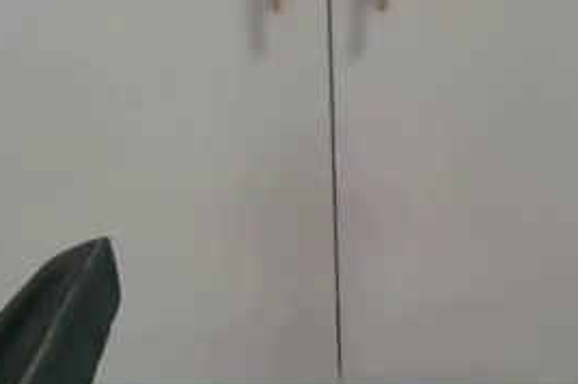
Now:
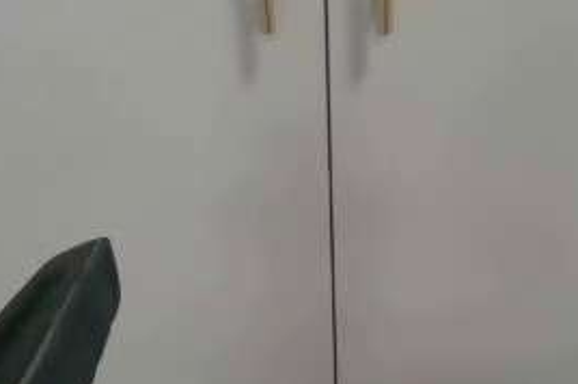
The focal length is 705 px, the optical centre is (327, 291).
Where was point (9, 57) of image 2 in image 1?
[38, 35]
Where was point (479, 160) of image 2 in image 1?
[471, 130]
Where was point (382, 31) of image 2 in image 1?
[380, 7]
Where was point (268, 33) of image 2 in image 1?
[276, 10]
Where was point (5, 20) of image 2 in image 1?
[35, 1]
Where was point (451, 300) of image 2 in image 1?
[447, 266]
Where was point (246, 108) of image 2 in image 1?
[256, 83]
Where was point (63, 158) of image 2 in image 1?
[86, 131]
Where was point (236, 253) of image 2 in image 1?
[245, 221]
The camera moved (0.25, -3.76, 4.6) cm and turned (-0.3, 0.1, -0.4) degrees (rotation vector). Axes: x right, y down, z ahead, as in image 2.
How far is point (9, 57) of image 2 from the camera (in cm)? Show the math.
Same point in image 1: (38, 35)
Lens distortion: small
Without the rotation = (38, 35) rotated by (0.3, -0.1, 0.4) degrees = (38, 29)
Shift in x = 38 - 9 = 29 px
Pixels from centre = 38 - 327 = -289 px
Depth = (focal length · move right - pixels from centre · move ahead) / shift = (705 · 0.25 - (-289) · 4.6) / 29 = (176.25 - (-1329.4)) / 29 = 1505.65 / 29 = 51.9 cm
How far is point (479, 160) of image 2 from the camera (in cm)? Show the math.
Same point in image 1: (471, 130)
Lens distortion: small
Without the rotation = (471, 130) rotated by (0.3, -0.1, 0.4) degrees = (471, 127)
Shift in y = 127 - 160 = -33 px
Pixels from centre = 127 - 291 = -164 px
Depth = (focal length · move down - pixels from centre · move ahead) / shift = (705 · (-3.76) - (-164) · 4.6) / (-33) = (-2650.8 - (-754.4)) / (-33) = -1896.4 / (-33) = 57.5 cm
